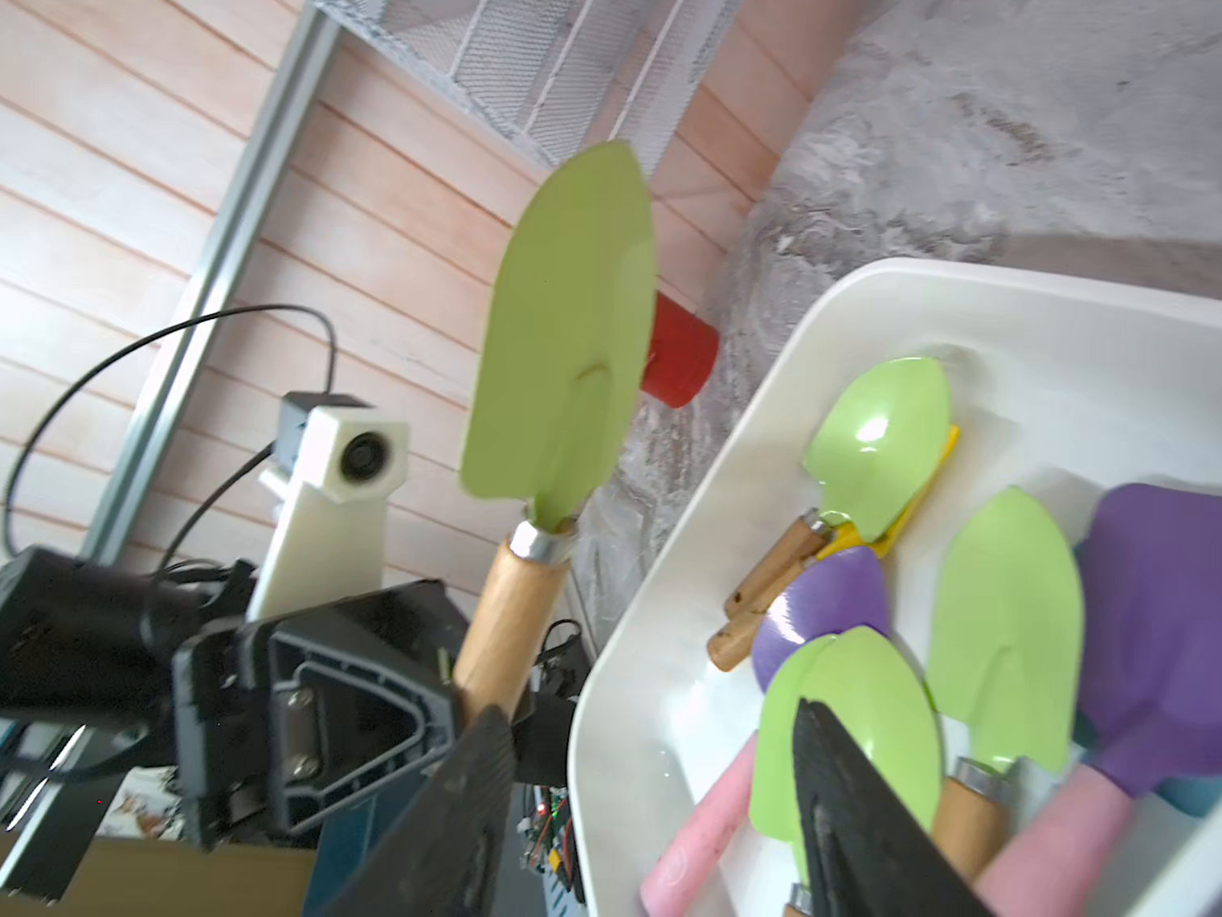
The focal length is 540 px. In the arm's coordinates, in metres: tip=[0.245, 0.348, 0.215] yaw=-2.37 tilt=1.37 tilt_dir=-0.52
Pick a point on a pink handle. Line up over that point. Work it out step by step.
Pink handle: at (676, 878)
Going straight down, the gripper lands at: (1069, 841)
Offset right in the picture ≈ -0.200 m
Offset up in the picture ≈ 0.007 m (as if seen from straight overhead; perspective puts the point's pixel below the landing spot)
Picture right, in the arm's axes = (cos(yaw), sin(yaw)) = (cos(-2.37), sin(-2.37)) = (-0.717, -0.697)
Picture up, in the arm's axes = (-sin(yaw), cos(yaw)) = (0.697, -0.717)
Move = offset right * picture right + offset up * picture up = -0.200 * (-0.717, -0.697) + 0.007 * (0.697, -0.717) = (0.148, 0.134) m
Target = tip + move = (0.245, 0.348) + (0.148, 0.134) = (0.393, 0.482) m
Length of the move = sqrt(0.148^2 + 0.134^2) = 0.200 m
Lined up already (within 0.02 m)? 0.200 >= 0.02, so no
